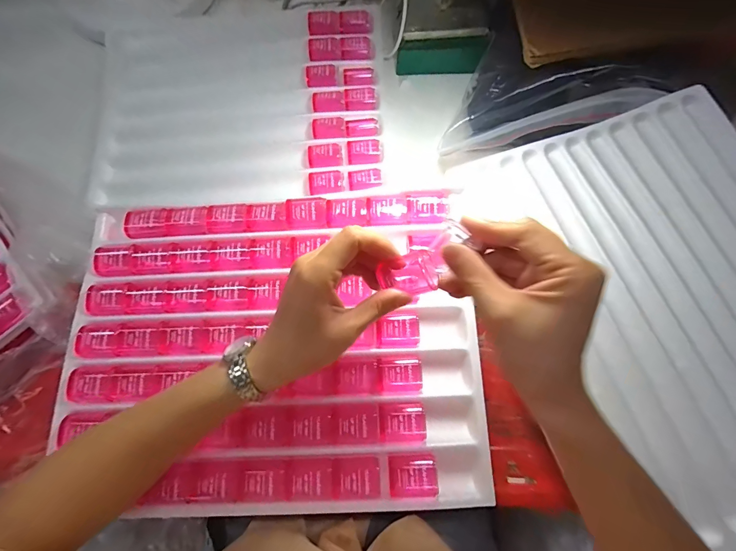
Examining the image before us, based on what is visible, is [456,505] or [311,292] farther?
[456,505]

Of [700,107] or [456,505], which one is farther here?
[700,107]

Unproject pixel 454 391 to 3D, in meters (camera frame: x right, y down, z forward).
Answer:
(0.080, 0.107, 0.317)

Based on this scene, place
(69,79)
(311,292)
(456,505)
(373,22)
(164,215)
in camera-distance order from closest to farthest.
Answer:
(311,292), (456,505), (164,215), (373,22), (69,79)

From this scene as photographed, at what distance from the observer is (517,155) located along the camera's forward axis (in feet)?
1.244

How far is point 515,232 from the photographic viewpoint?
0.656 feet

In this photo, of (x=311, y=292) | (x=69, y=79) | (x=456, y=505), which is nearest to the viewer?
(x=311, y=292)

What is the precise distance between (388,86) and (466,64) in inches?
4.62

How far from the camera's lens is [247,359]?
0.781ft

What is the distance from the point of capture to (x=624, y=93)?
395 mm

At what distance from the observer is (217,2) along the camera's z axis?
0.540 metres

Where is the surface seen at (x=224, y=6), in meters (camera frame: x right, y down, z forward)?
(-0.225, -0.422, 0.543)

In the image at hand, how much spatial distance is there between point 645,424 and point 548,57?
38.2 centimetres

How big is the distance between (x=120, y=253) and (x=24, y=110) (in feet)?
1.923

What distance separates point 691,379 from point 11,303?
2.223 ft

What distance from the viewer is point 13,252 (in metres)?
0.385

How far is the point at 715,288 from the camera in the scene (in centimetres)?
33.0

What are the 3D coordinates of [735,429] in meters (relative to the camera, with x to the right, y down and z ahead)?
(0.312, 0.131, 0.293)

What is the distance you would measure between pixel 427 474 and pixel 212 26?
2.201 ft

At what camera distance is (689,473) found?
0.288 meters

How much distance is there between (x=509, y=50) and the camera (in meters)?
0.414

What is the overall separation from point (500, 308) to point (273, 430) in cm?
22.4

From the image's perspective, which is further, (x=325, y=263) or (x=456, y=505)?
(x=456, y=505)
